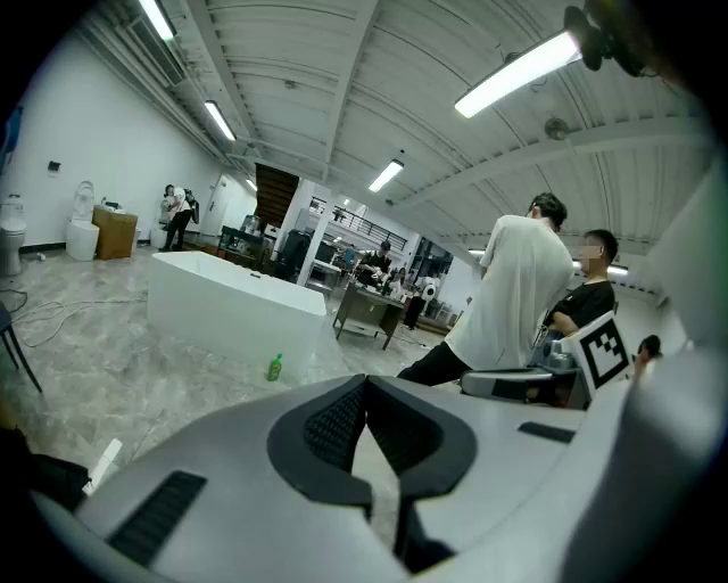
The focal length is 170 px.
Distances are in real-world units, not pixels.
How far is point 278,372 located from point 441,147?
311.0 cm

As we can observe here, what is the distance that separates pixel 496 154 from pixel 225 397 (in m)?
3.440

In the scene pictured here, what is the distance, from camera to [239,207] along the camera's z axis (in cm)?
527.9

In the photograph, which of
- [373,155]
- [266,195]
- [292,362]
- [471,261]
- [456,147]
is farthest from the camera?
[471,261]

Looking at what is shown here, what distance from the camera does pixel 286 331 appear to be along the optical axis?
117.0 cm

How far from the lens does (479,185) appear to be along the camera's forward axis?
7.040 feet

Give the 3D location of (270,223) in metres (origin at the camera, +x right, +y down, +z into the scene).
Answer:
(-2.800, -2.061, 4.659)

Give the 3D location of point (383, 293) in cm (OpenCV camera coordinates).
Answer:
(28.9, 2.2, 232.1)

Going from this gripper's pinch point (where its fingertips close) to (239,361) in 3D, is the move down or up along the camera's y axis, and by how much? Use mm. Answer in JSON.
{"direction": "down", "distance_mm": 489}

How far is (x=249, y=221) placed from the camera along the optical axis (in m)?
4.339

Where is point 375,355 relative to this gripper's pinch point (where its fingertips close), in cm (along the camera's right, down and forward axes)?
(17.0, 80.6, 210.3)

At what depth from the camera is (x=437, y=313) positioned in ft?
19.361

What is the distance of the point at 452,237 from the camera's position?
458.3cm

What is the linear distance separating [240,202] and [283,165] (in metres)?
3.092

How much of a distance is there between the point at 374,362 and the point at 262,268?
11.247ft

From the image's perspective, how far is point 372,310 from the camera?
8.326 ft

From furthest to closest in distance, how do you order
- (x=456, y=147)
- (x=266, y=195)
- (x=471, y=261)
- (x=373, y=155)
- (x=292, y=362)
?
1. (x=471, y=261)
2. (x=266, y=195)
3. (x=373, y=155)
4. (x=456, y=147)
5. (x=292, y=362)

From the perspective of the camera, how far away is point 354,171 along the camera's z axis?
326.4 cm

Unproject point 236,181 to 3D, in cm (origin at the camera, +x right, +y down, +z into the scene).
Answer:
(-440.5, -383.7, 458.3)

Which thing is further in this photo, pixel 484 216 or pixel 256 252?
pixel 256 252

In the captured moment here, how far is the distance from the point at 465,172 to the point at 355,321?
2.794 metres

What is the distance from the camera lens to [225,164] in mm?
3516

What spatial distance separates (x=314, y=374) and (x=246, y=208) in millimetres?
6628

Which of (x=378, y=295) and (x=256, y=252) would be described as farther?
(x=256, y=252)

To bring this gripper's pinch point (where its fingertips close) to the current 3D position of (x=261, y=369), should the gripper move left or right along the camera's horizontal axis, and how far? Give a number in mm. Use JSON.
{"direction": "left", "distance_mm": 797}

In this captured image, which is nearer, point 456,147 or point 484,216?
point 456,147

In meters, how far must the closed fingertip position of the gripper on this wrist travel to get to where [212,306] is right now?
1.381
